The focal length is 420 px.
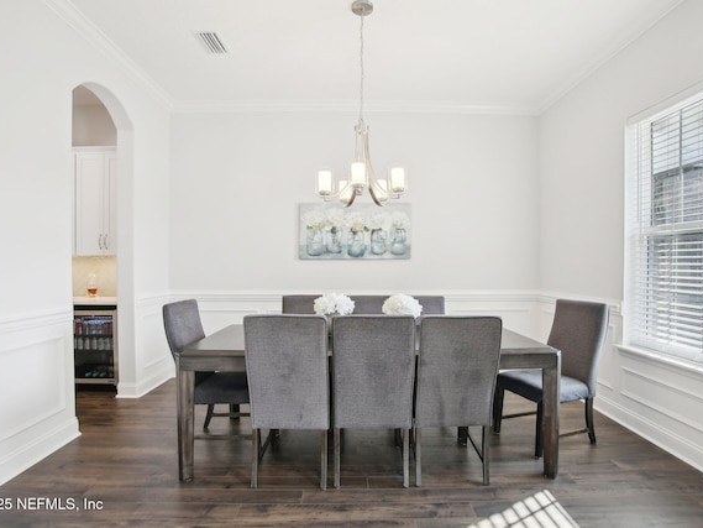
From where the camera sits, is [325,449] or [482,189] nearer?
[325,449]

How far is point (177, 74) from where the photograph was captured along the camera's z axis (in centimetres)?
380

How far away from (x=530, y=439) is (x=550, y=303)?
1.77 meters

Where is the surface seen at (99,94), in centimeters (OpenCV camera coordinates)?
(-206, -139, 346)

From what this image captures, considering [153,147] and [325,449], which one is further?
[153,147]

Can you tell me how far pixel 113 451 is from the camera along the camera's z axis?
2679mm

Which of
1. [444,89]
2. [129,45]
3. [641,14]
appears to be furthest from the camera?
[444,89]

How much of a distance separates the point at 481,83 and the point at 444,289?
2.07 m

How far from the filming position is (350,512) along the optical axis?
2.01 metres

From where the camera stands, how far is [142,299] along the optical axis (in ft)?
12.7

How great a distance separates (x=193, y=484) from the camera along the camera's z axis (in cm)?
229

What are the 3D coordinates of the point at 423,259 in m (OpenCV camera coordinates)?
(0.77, -0.05, 4.45)

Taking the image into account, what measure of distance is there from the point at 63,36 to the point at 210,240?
6.90 ft

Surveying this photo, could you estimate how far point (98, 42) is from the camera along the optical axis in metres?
3.19

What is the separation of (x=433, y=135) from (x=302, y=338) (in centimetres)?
314

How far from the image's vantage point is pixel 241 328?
3122 mm

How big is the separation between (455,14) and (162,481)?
3.41 meters

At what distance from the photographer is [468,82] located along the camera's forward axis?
12.7 ft

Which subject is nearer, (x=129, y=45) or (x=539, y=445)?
(x=539, y=445)

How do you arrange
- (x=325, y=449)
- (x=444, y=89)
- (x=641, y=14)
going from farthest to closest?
1. (x=444, y=89)
2. (x=641, y=14)
3. (x=325, y=449)

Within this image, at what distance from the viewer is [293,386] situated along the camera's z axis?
215 cm

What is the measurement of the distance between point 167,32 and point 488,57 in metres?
2.51

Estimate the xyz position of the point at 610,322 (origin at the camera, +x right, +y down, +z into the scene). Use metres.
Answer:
(2.03, 0.45, 3.19)
